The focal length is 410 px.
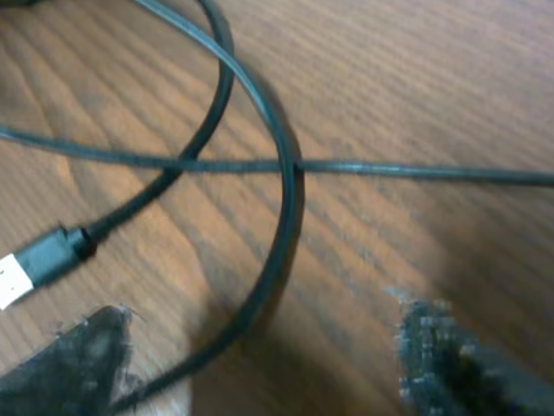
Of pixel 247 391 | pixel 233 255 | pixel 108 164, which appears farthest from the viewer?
pixel 108 164

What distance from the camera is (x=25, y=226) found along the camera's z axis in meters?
0.148

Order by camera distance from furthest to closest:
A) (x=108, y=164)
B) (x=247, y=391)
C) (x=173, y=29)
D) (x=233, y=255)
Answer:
(x=173, y=29), (x=108, y=164), (x=233, y=255), (x=247, y=391)

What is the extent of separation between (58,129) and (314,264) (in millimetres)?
124

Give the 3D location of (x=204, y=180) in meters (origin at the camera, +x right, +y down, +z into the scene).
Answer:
(-0.028, -0.010, 0.154)

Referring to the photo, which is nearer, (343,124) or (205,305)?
(205,305)

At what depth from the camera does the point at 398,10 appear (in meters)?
0.196

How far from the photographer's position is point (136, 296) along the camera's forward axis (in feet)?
0.439

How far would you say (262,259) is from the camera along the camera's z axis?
13.8 centimetres

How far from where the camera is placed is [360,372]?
0.121m

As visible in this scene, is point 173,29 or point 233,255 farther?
point 173,29

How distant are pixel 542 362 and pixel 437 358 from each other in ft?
0.193

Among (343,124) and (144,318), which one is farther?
(343,124)

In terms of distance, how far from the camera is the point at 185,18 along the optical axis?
0.201 m

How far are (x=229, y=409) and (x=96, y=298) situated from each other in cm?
5.7

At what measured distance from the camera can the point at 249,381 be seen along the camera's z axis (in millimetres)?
120

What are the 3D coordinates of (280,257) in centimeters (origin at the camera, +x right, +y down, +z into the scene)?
(0.1, 1.6, 13.7)

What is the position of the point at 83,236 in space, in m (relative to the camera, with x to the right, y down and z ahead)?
(-0.067, 0.010, 0.138)

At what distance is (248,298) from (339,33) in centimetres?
13.1

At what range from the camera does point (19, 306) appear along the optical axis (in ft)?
0.438

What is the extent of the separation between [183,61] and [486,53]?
13.5 centimetres

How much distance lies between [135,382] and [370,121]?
0.413ft

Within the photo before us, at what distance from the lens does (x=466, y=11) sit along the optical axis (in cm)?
19.3
